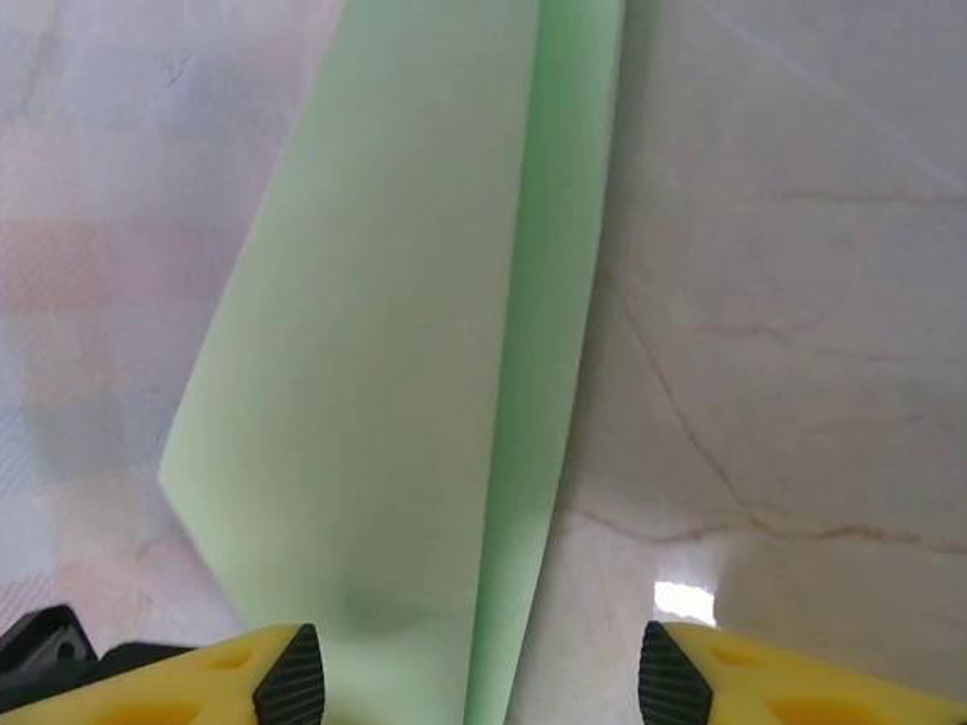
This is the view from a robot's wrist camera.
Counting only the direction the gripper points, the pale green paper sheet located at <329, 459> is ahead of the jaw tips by 1in.
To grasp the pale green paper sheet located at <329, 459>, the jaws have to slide left.
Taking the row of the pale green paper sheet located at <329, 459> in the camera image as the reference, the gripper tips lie below it.
